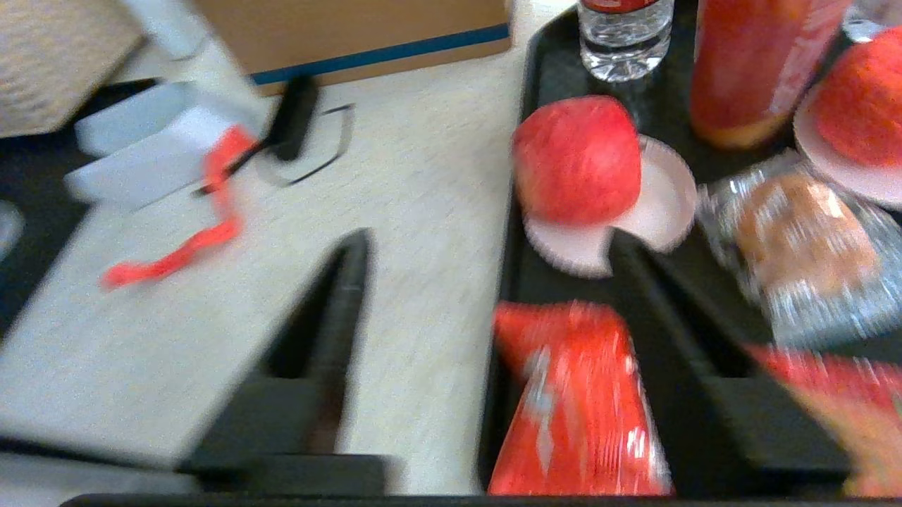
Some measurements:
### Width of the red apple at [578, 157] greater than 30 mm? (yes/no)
Yes.

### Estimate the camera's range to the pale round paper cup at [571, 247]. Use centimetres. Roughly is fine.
Depth: 29 cm.

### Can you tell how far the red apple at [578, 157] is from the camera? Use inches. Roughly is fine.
10 in.

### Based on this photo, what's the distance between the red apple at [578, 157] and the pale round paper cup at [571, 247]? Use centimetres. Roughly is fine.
It's about 6 cm.

